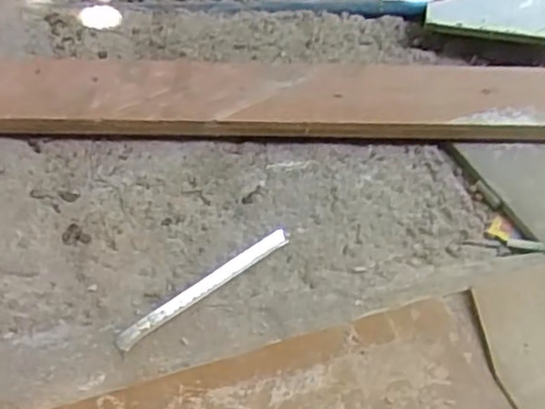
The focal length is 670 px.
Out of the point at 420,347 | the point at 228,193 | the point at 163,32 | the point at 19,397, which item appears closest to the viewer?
the point at 19,397

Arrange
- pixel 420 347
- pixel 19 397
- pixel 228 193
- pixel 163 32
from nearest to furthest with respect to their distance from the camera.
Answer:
1. pixel 19 397
2. pixel 420 347
3. pixel 228 193
4. pixel 163 32

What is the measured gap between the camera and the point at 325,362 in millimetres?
502

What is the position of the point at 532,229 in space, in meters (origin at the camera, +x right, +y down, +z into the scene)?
(0.233, 0.026, 0.640)

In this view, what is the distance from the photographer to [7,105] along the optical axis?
63.9 centimetres

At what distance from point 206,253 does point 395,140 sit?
0.229 m

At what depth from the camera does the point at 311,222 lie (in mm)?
621

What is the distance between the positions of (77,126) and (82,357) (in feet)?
0.802

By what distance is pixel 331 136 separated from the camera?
68.1 centimetres

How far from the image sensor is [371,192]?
0.650 meters

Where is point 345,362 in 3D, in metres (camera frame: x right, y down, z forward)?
(0.055, 0.119, 0.505)

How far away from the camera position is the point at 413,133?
0.683 meters

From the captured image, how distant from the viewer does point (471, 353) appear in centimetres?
51.8

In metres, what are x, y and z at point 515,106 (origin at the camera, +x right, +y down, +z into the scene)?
(0.234, -0.091, 0.703)

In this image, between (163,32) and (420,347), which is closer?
(420,347)

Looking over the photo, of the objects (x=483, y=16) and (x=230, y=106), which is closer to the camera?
(x=230, y=106)

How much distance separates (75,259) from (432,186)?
0.340m

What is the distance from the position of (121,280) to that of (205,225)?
9.6cm

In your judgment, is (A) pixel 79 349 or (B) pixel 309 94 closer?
(A) pixel 79 349

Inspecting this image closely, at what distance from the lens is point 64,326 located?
52.0 cm

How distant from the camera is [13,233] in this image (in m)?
0.569

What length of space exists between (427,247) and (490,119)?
162 millimetres

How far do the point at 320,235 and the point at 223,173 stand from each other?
0.367ft
